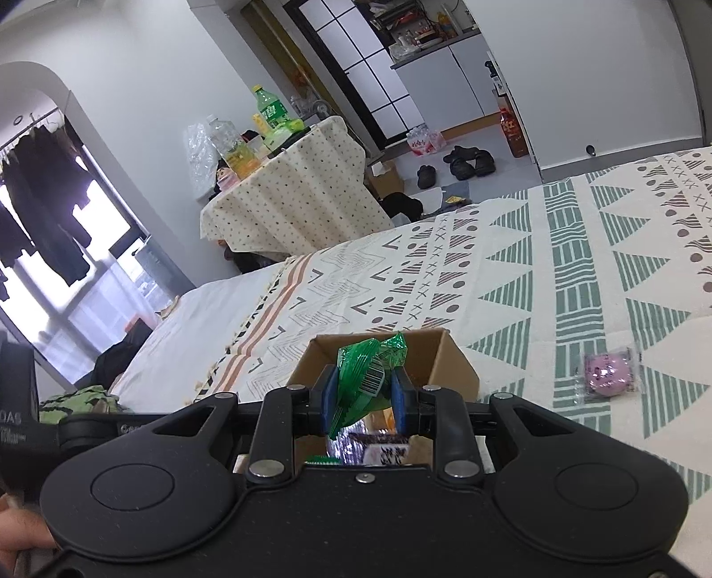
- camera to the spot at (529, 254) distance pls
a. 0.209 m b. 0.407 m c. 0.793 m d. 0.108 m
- b. 0.407 m
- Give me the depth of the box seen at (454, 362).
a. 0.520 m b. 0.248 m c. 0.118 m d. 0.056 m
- b. 0.248 m
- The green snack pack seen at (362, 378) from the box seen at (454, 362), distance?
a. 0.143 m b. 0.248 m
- a. 0.143 m
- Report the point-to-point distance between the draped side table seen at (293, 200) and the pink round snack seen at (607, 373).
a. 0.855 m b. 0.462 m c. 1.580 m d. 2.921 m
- a. 0.855 m
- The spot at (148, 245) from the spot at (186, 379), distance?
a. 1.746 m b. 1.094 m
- a. 1.746 m
